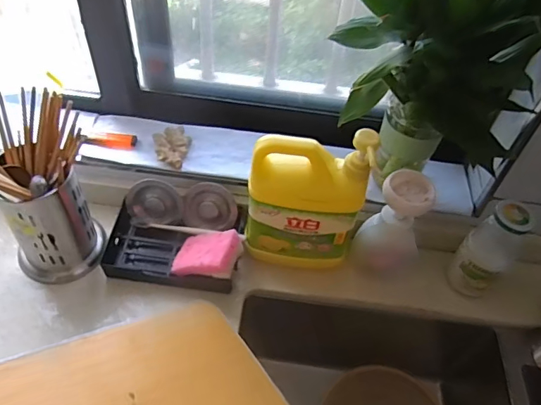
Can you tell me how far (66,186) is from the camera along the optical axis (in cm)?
58.6

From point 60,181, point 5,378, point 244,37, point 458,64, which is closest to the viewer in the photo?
point 5,378

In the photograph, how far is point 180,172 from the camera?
27.60 inches

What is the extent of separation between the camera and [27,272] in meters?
0.671

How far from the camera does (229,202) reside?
2.333ft

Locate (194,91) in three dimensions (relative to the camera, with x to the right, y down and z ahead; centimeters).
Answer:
(-12.7, -18.7, 79.8)

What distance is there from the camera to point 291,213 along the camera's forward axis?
606 mm

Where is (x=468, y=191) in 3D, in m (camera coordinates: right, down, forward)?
(0.301, -0.017, 0.725)

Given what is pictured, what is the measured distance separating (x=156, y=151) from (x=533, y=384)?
0.794 metres

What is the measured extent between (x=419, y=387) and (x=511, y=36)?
536mm

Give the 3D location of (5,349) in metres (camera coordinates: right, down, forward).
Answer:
(-0.339, 0.187, 0.604)

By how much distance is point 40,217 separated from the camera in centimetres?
57.8

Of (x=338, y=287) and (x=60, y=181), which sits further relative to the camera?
(x=338, y=287)

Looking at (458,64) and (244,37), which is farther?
(244,37)

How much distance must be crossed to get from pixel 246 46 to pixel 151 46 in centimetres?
18.1

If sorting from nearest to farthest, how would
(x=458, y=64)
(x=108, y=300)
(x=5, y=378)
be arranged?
(x=5, y=378), (x=458, y=64), (x=108, y=300)

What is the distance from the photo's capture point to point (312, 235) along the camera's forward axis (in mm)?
631

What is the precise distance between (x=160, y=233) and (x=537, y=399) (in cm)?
74.9

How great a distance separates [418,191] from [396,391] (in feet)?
1.162

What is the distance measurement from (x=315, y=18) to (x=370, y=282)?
435mm

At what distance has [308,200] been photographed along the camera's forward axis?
0.590 meters

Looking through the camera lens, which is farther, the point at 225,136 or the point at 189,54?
the point at 189,54

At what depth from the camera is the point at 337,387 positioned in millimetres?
781
